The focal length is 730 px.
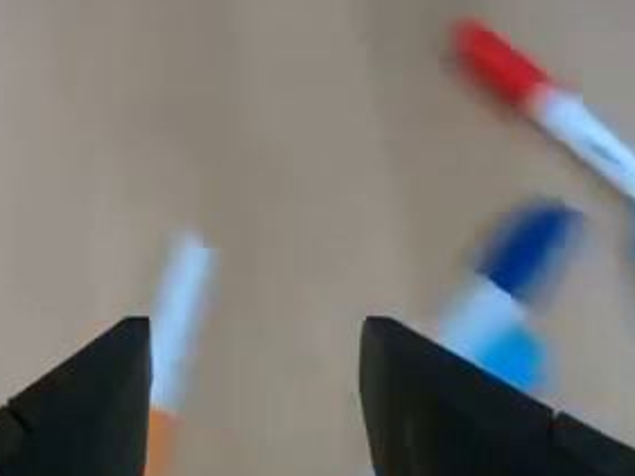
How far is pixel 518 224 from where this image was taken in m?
0.233

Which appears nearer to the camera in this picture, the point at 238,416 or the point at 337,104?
the point at 238,416

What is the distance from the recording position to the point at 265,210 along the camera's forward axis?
0.755 ft

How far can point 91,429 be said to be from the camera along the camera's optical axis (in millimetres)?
68

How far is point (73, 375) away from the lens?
80 millimetres

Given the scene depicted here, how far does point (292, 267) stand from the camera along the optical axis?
0.732 ft

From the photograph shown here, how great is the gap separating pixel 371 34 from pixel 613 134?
0.085 meters

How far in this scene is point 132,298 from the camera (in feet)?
0.693

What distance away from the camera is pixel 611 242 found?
24.2 cm

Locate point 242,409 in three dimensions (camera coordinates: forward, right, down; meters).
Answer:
(0.203, -0.021, 0.048)

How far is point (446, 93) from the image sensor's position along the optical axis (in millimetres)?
259

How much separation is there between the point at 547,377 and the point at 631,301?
0.037 m

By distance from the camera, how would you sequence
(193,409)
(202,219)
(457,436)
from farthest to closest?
(202,219) → (193,409) → (457,436)

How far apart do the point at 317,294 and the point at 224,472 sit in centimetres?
5.8

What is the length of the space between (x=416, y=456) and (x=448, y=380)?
0.033ft

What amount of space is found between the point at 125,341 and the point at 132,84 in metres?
0.171

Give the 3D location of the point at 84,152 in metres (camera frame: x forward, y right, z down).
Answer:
(0.230, -0.076, -0.028)

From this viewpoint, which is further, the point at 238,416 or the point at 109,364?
the point at 238,416

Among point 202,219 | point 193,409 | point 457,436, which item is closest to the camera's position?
point 457,436

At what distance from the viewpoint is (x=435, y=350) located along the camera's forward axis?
9.5cm

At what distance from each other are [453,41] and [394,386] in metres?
0.200

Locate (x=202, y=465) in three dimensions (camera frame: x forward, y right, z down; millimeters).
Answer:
(194, -31, 61)
